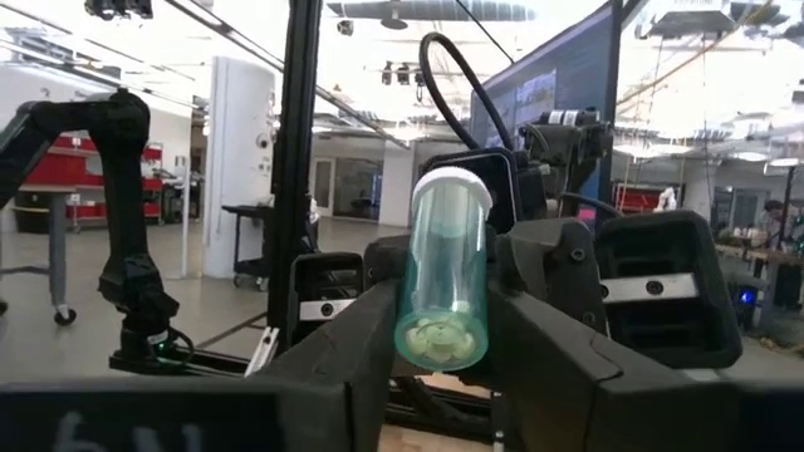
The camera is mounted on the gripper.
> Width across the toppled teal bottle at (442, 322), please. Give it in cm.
About 2.0 cm
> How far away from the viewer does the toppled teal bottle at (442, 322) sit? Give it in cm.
About 8.9 cm
